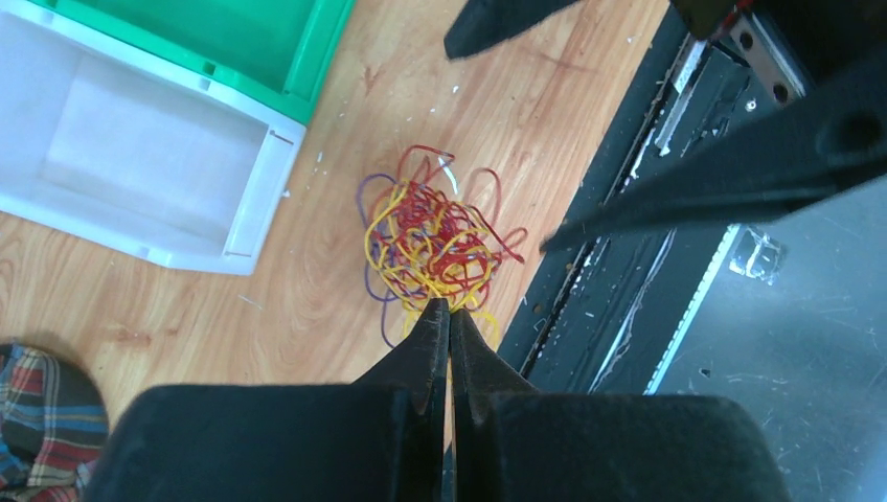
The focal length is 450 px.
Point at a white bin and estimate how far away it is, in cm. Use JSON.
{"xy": [145, 156], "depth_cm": 34.4}
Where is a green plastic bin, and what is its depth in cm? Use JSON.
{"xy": [259, 44], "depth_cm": 34.7}
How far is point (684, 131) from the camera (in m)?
0.418
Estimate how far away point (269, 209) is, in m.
0.334
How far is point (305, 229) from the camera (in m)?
0.372
